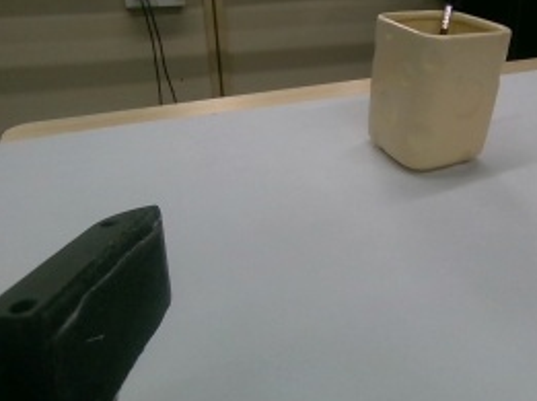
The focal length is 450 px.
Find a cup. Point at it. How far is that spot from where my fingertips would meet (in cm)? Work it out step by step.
Where the fingertips would meet: pixel (368, 223), depth ≈ 11.4 cm
Cup: pixel (439, 87), depth ≈ 31.5 cm
Ahead = object depth - fingertip depth = 31.5 - 11.4 = 20.1 cm
Right of the fingertips ≈ 6.7 cm
Down from the fingertips ≈ -8.3 cm
Straight-line distance = sqrt(ahead^2 + right^2 + down^2) = sqrt(20.1^2 + 6.7^2 + (-8.3)^2) = 22.8 cm
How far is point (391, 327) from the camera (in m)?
0.224
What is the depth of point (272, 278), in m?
0.252
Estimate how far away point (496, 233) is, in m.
0.295
